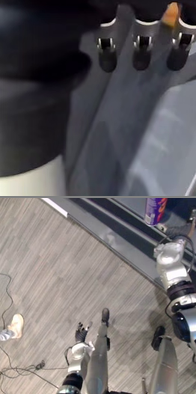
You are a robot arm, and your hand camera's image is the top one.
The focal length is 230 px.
**how far pixel [4, 166] from pixel [70, 99]
[mm] A rough figure will do. Leave out the unit.**
27

**Please report the distance between the lens and pixel [70, 99]. [mm] A rough figure will do. Leave out the unit.**
67

**I want to know how far pixel [25, 155] is from the camera. [mm] A rough figure will do. Leave out the unit.**
65

**Report the depth value at pixel [7, 172]. [mm] A rough figure will do. Leave out the unit.**
67

**How far away does pixel [7, 179] sit from the point where this was shot? [mm] A rough figure will do. Leave out the unit.**
68

**Compute the depth of pixel [4, 166] in camera coordinates. [mm] A rough figure will do. Leave out the unit.**
66

**Measure pixel [7, 172] to pixel [7, 179], straight line. [mm] A rough figure will do. Leave out the unit.**
3

